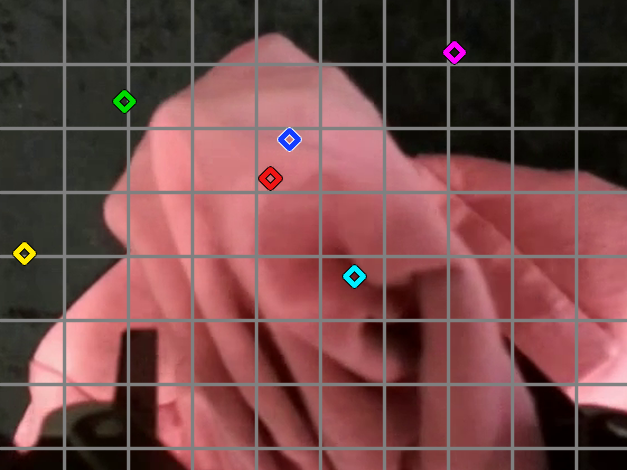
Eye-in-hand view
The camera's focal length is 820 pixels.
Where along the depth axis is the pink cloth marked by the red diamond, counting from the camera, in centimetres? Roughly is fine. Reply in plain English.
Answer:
The camera depth at the pink cloth marked by the red diamond is 15 centimetres.
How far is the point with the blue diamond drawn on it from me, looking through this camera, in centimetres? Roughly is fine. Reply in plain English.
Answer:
The camera is separated from the point with the blue diamond drawn on it by 15 centimetres.
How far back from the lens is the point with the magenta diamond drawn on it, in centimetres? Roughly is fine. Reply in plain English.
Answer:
The estimated depth of the point with the magenta diamond drawn on it from the camera is 21 centimetres.
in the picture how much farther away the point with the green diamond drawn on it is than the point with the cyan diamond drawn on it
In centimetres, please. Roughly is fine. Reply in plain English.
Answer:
The front-to-back separation from the point with the cyan diamond drawn on it back to the point with the green diamond drawn on it is 5 centimetres.
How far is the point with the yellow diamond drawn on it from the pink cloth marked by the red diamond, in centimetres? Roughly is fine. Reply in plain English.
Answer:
The Euclidean distance from the point with the yellow diamond drawn on it to the pink cloth marked by the red diamond measures 10 centimetres.
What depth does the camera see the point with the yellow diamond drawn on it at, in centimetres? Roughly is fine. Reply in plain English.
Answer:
From the lens, the point with the yellow diamond drawn on it is about 21 centimetres away.
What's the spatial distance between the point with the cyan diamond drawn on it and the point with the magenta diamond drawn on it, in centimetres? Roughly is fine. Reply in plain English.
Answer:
The distance separating the point with the cyan diamond drawn on it and the point with the magenta diamond drawn on it is roughly 8 centimetres.
